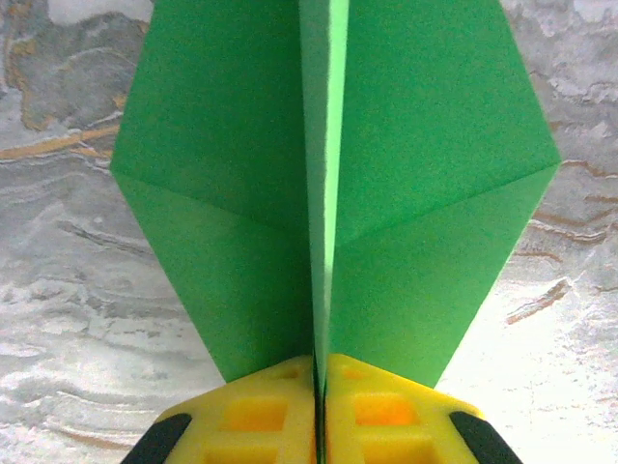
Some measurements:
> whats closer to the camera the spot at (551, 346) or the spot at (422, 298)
The spot at (422, 298)
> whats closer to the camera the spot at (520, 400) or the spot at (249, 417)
The spot at (249, 417)
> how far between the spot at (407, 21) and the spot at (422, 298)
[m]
0.06 metres
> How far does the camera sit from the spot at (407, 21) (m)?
0.08 metres
